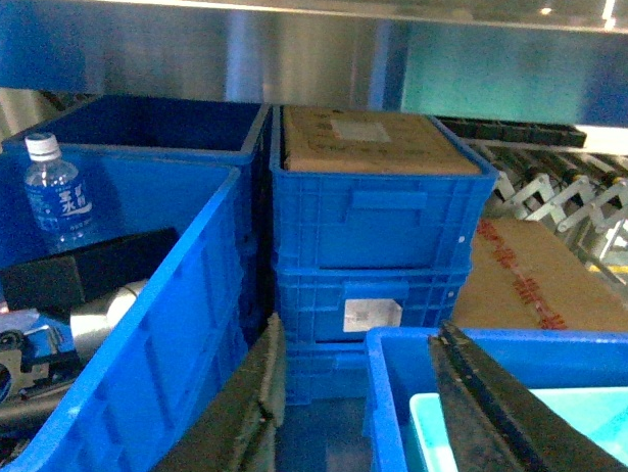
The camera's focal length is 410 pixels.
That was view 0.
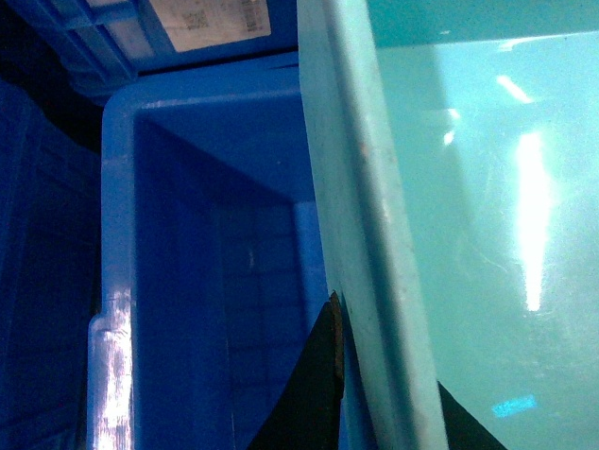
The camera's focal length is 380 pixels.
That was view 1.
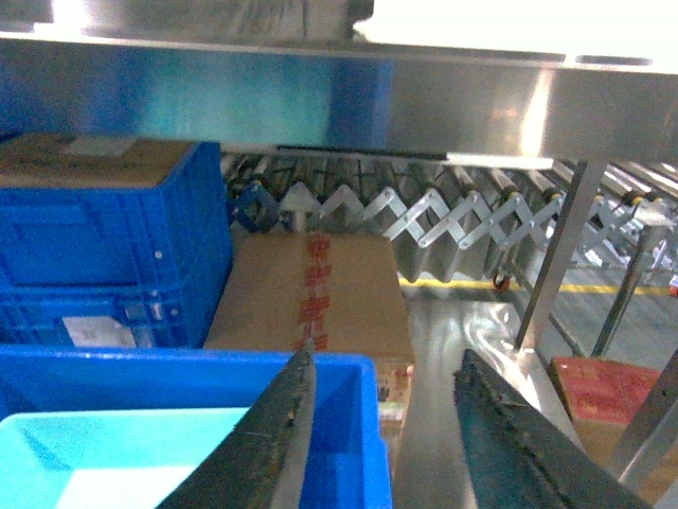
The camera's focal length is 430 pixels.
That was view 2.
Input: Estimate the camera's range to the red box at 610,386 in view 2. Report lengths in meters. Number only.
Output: 1.008
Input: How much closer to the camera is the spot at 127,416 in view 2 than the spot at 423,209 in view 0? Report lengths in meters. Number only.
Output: 0.093
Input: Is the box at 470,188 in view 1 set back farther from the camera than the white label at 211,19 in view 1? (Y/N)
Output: N
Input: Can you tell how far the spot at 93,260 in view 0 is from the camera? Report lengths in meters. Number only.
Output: 0.420
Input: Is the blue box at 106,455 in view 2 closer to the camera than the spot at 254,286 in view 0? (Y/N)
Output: Y
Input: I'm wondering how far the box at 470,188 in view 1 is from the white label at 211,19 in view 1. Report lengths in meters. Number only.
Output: 0.302
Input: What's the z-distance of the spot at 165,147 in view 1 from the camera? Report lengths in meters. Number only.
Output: 0.219
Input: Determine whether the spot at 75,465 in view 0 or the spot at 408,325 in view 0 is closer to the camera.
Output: spot at 75,465 in view 0
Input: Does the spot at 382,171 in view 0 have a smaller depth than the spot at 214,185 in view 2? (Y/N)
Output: Y
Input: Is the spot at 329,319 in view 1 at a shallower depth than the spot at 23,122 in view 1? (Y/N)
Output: Y
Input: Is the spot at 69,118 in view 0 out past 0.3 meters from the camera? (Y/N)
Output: Y
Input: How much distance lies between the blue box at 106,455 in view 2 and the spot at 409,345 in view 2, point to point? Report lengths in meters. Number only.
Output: 0.483
